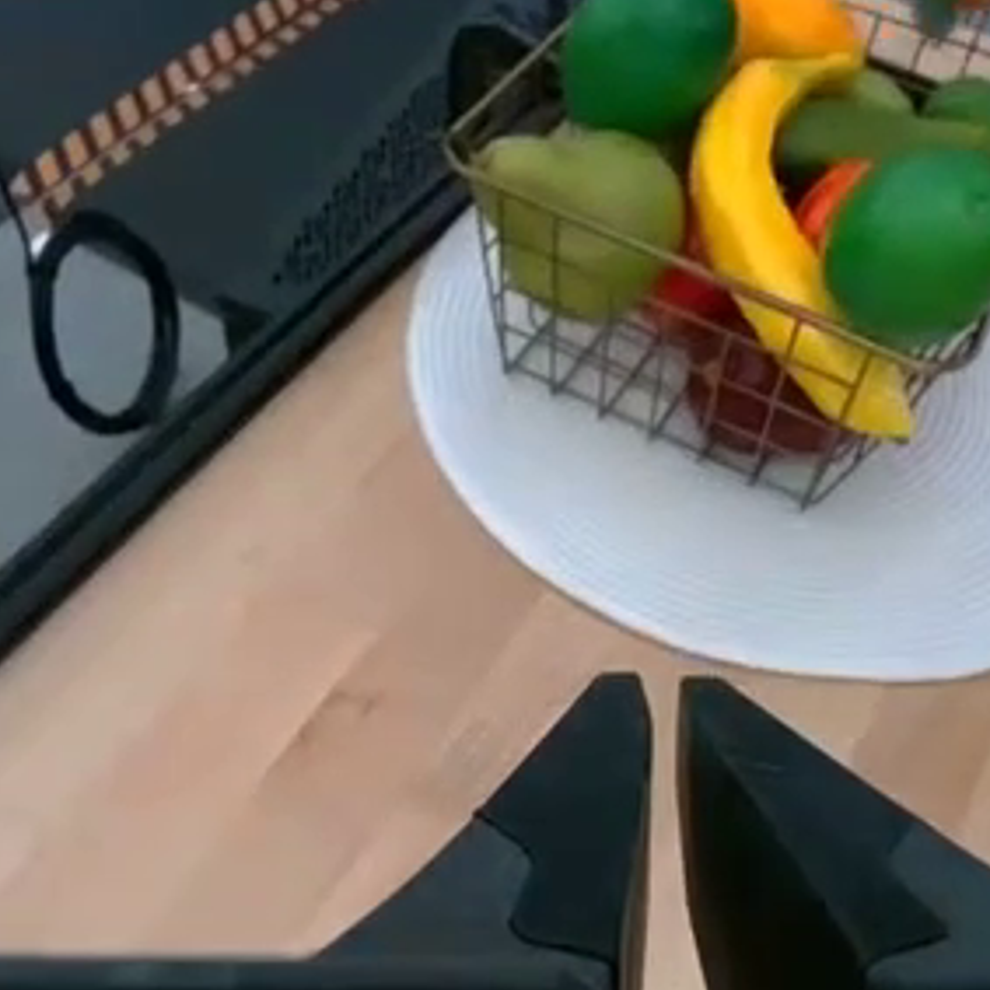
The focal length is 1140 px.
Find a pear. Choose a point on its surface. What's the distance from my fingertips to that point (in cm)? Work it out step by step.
Where the fingertips would meet: pixel (659, 737), depth ≈ 11.0 cm
Pear: pixel (589, 173), depth ≈ 45.4 cm
Ahead = object depth - fingertip depth = 45.4 - 11.0 = 34.4 cm
Right of the fingertips ≈ 0.4 cm
Down from the fingertips ≈ -16.6 cm
Distance = sqrt(ahead^2 + right^2 + down^2) = sqrt(34.4^2 + 0.4^2 + (-16.6)^2) = 38.2 cm
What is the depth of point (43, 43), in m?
2.098
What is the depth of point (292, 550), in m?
0.477
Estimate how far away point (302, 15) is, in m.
2.217
